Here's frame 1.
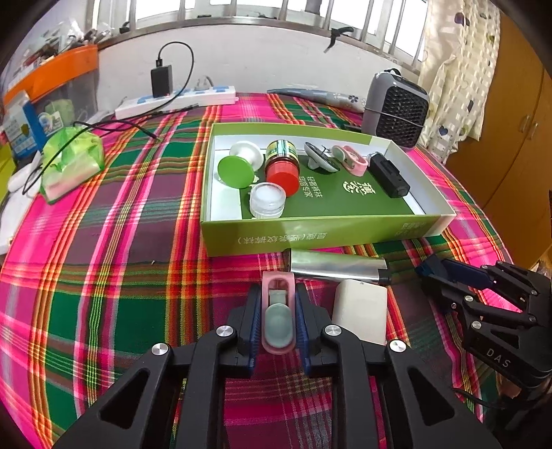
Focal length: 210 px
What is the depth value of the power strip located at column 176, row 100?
In this image, the depth of the power strip located at column 176, row 100 is roughly 31.3 cm.
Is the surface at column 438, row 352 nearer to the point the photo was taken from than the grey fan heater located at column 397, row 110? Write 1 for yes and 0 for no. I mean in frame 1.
1
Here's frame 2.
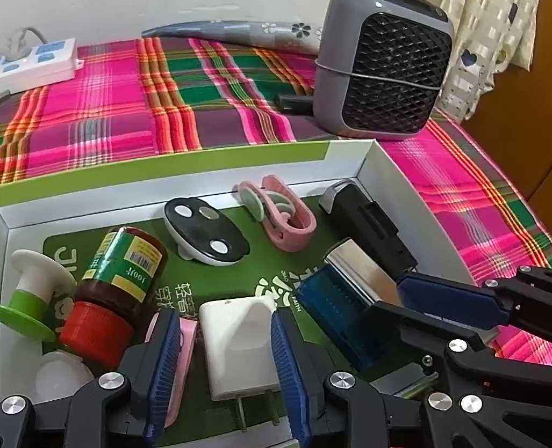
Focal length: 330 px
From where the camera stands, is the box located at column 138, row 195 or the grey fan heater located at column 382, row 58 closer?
Comparing how far the box located at column 138, row 195 and the grey fan heater located at column 382, row 58 are from the camera, the nearer is the box.
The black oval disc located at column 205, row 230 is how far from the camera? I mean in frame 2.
From where the picture was taken, the black oval disc located at column 205, row 230 is about 15.5 cm away.
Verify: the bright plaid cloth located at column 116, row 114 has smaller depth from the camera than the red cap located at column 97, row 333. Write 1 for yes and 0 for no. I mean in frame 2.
0
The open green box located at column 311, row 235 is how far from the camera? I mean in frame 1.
Relative to the camera, the open green box located at column 311, row 235 sits at a depth of 13.8 cm.
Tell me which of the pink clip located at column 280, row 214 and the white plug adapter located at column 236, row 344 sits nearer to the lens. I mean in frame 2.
Between the pink clip located at column 280, row 214 and the white plug adapter located at column 236, row 344, the lens is nearest to the white plug adapter.
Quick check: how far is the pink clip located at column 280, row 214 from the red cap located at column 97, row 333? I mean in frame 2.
The vector from the pink clip located at column 280, row 214 to the red cap located at column 97, row 333 has a length of 10.7 cm.
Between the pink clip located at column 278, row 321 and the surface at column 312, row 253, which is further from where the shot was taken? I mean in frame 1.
Between the surface at column 312, row 253 and the pink clip located at column 278, row 321, the object deeper in the scene is the surface at column 312, row 253.
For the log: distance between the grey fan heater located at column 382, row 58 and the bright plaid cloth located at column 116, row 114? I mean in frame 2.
The grey fan heater located at column 382, row 58 and the bright plaid cloth located at column 116, row 114 are 20.9 cm apart.
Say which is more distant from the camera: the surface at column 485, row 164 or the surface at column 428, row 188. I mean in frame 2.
Comparing the surface at column 428, row 188 and the surface at column 485, row 164, the more distant object is the surface at column 485, row 164.
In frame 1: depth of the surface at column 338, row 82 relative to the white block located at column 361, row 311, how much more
Taking the white block located at column 361, row 311 as the reference, the surface at column 338, row 82 is farther away by 43.0 cm.
